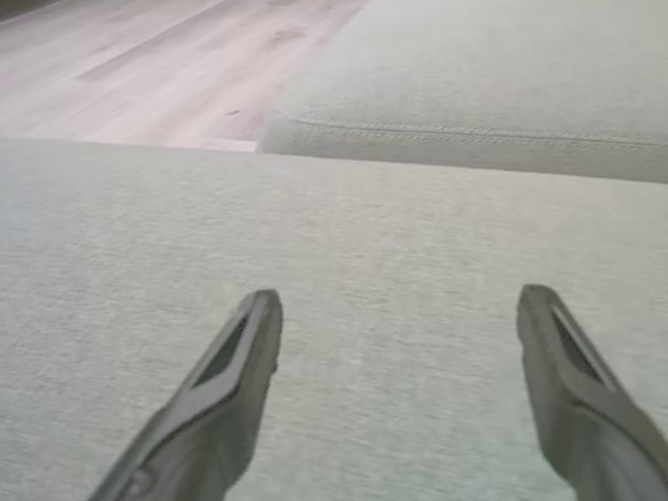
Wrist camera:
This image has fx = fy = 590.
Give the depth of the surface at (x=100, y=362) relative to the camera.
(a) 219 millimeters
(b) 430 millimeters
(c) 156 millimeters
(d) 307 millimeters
(a) 219 millimeters
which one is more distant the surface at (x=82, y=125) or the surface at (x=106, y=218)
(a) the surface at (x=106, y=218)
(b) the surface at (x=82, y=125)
(b) the surface at (x=82, y=125)
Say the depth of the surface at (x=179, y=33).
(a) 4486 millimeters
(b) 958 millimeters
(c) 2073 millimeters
(c) 2073 millimeters
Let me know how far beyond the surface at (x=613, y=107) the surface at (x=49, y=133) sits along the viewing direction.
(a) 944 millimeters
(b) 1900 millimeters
(a) 944 millimeters
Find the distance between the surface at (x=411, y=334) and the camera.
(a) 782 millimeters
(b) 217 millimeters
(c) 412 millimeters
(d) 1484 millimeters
(b) 217 millimeters
